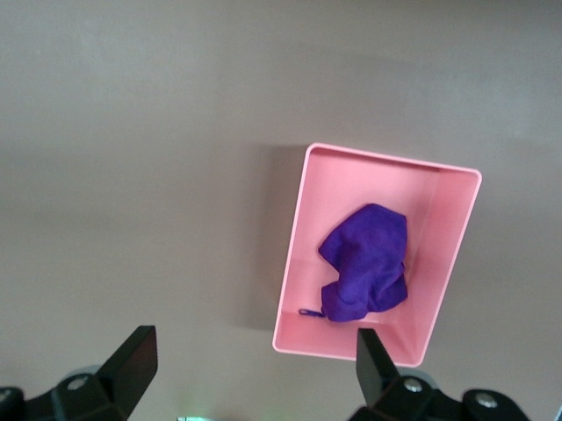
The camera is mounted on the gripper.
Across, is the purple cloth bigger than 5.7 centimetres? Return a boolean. True
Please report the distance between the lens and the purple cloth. I'd say 54.5 centimetres.
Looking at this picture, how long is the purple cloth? Probably 18.9 centimetres.
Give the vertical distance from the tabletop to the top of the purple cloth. Its top is 5.0 centimetres up.
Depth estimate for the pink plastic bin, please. Somewhere near 54.6 centimetres.
